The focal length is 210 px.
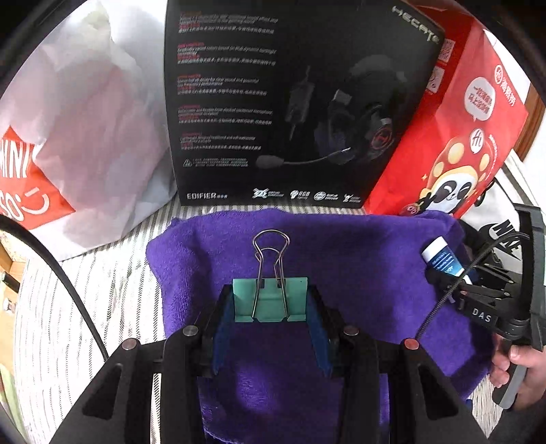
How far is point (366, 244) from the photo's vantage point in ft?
0.625

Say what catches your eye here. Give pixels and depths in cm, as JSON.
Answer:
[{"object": "purple towel", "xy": [358, 273], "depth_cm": 18.0}, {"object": "green binder clip", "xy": [270, 301], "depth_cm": 11.4}, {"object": "black headset box", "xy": [290, 102], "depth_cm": 12.8}]

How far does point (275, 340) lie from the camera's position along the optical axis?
0.454 feet

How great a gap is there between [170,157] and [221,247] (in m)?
0.101

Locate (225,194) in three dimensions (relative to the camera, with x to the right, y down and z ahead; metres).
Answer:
(-0.042, -0.040, 0.195)

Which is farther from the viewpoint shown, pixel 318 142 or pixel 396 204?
pixel 396 204

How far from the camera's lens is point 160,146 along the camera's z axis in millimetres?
148

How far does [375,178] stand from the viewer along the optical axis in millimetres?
199

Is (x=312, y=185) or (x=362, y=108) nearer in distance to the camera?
(x=362, y=108)

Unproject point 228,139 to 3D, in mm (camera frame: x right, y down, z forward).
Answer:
(-31, -75, 148)

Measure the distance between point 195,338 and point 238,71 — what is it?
5.91 inches

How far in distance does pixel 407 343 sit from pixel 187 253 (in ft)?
0.443

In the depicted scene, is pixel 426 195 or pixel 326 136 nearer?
pixel 326 136

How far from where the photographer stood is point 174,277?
0.410ft

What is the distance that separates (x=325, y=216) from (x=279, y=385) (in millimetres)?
138

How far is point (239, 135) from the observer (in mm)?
146

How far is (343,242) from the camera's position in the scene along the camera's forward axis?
0.182 m

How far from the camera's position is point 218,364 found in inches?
2.71
